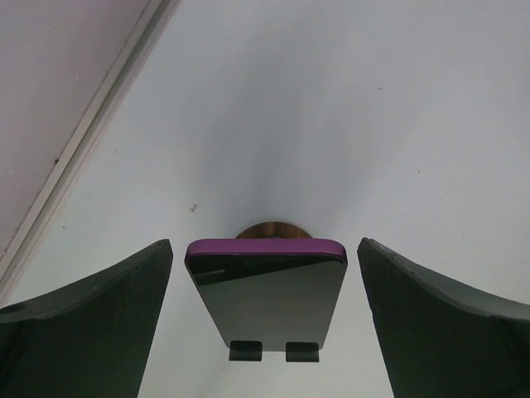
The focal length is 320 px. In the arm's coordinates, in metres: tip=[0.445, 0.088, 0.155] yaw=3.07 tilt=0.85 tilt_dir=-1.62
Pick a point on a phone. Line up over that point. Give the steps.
Phone: at (269, 290)
Where the gripper would land: (263, 240)
Offset right in the picture ~ 0.002 m
Offset up in the picture ~ -0.027 m
Picture right, in the arm's axes = (cos(yaw), sin(yaw)) = (cos(3.07), sin(3.07)) = (-0.997, 0.072)
Picture up, in the arm's axes = (-sin(yaw), cos(yaw)) = (-0.072, -0.997)
Move = offset right * picture right + offset up * picture up = 0.002 * (-0.997, 0.072) + (-0.027) * (-0.072, -0.997) = (0.000, 0.027) m
Target = tip + move = (0.445, 0.088) + (0.000, 0.027) = (0.445, 0.115) m
Length of the move = sqrt(0.000**2 + 0.027**2) = 0.027 m
Lined up before moving (within 0.02 m)? 0.027 >= 0.02, so no
